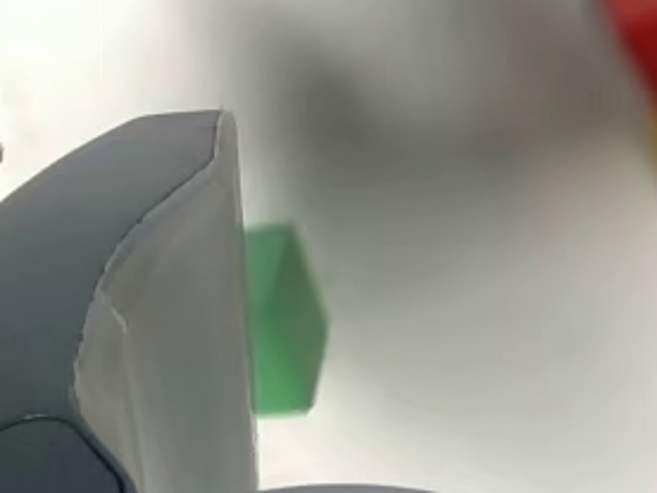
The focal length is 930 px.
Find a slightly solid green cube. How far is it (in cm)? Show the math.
Location: (286, 317)
Edge pixels: (283, 224), (293, 412)
Span in pixels = √((293 − 283)² + (412 − 224)²) = 188 px
Real span ≈ 5.5 cm
Distance from the camera = focal length × real span / span in pixels = 930 × 5.5 / 188 = 27.2 cm
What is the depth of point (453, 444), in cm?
31.2
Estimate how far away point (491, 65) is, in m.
0.238
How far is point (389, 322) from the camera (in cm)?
29.0
